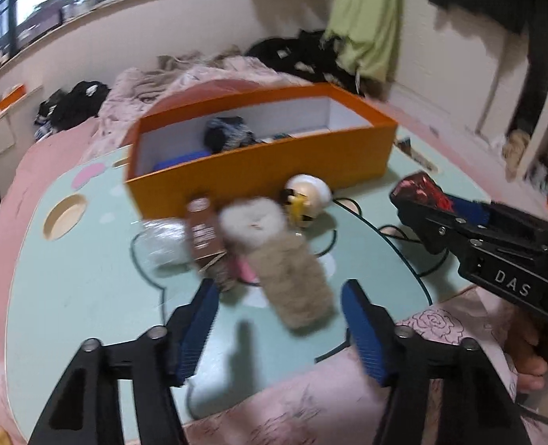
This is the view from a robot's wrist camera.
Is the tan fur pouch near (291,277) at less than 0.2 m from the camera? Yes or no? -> yes
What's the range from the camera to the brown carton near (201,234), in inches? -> 6.1 in
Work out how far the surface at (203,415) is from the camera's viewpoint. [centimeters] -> 11.0 cm
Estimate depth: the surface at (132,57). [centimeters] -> 92.7 cm
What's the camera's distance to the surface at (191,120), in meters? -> 0.246 m
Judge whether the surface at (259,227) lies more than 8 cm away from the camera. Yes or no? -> yes
